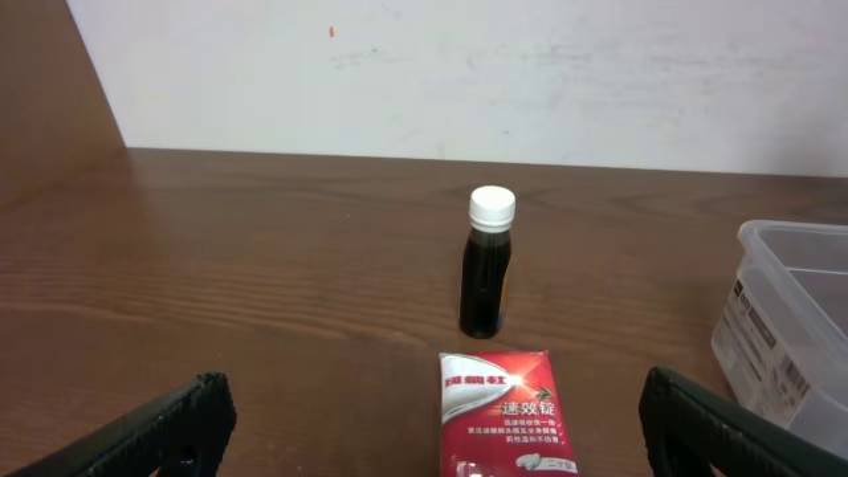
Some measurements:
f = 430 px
### Where is the red packet at pixel column 505, row 435 vertically relative to where my hand is pointing, in the wrist camera image?
down: 11.8 centimeters

### distance left right from fingers to the container at pixel column 782, row 330?
right: 18.5 centimeters

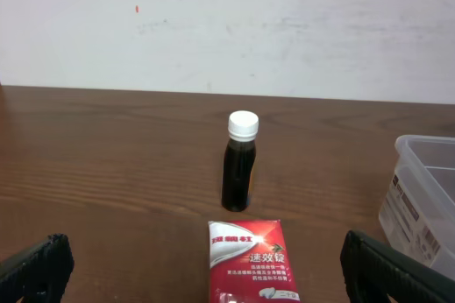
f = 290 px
### Where is the red packet at pixel column 252, row 275 vertically relative to where my hand is pointing, in the wrist camera image?
down: 11.9 centimeters

### distance left right from fingers to the red packet at pixel column 252, row 275?
right: 4.1 centimeters

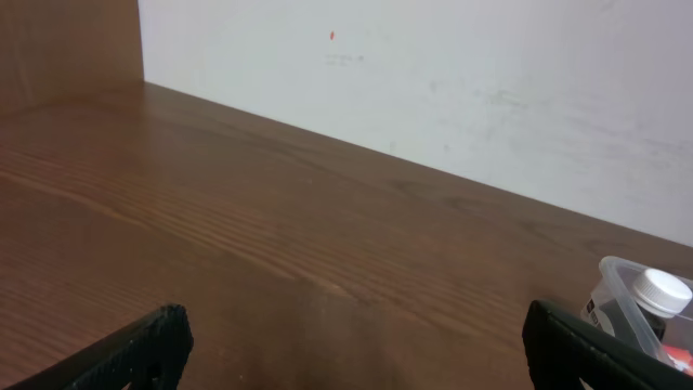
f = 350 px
### distance left right from fingers to the white cap at pixel column 663, row 294?
right: 22.0 centimeters

